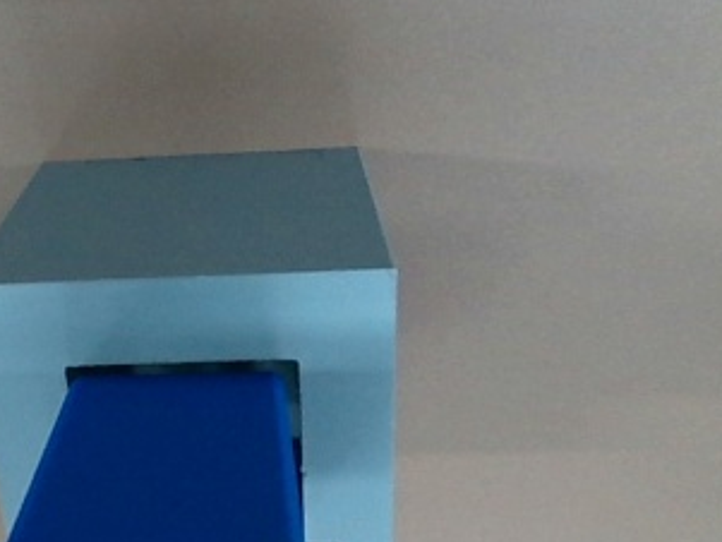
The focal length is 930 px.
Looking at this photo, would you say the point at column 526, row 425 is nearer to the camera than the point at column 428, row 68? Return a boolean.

False

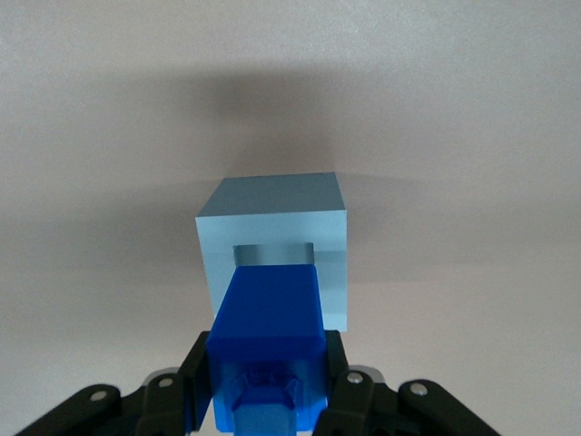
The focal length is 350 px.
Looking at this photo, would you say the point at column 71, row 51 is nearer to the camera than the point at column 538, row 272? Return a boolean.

True

